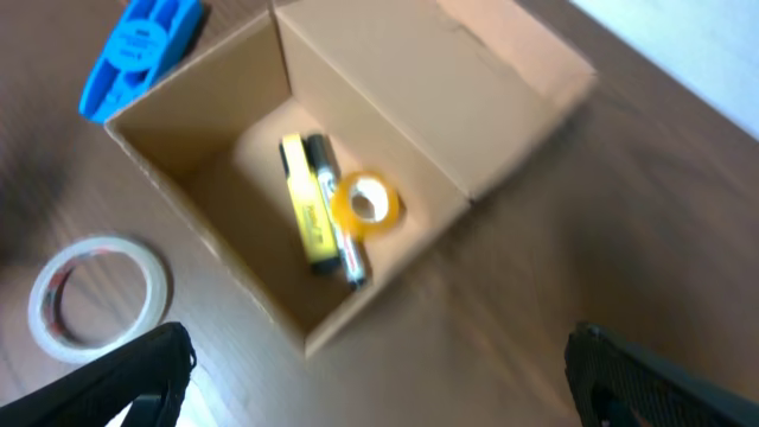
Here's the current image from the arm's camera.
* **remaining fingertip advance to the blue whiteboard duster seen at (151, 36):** 29.8 cm.
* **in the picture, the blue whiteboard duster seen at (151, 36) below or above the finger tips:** Above.
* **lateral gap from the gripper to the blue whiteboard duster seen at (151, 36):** Left 20.1 cm.
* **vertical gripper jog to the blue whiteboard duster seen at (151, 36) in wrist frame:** Up 7.3 cm.
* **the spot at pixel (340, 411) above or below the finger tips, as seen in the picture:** Below.
